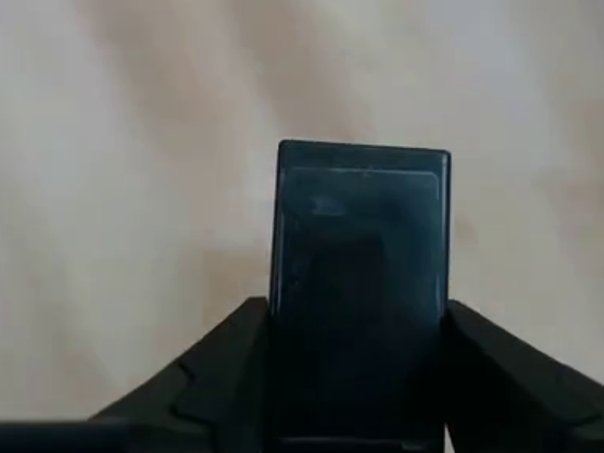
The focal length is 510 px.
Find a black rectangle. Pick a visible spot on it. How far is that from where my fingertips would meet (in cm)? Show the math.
Where the fingertips would meet: at (353, 320), depth ~ 10.9 cm
Black rectangle: at (357, 288), depth ~ 9.3 cm
Forward = object depth - fingertip depth = 9.3 - 10.9 = -1.6 cm
Right of the fingertips ~ -0.1 cm
Down from the fingertips ~ -0.8 cm
Straight-line distance = sqrt(forward**2 + right**2 + down**2) = sqrt((-1.6)**2 + (-0.1)**2 + (-0.8)**2) = 1.8 cm
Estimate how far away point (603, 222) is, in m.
0.231
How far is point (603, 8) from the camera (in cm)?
24.6
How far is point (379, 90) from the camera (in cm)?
20.5
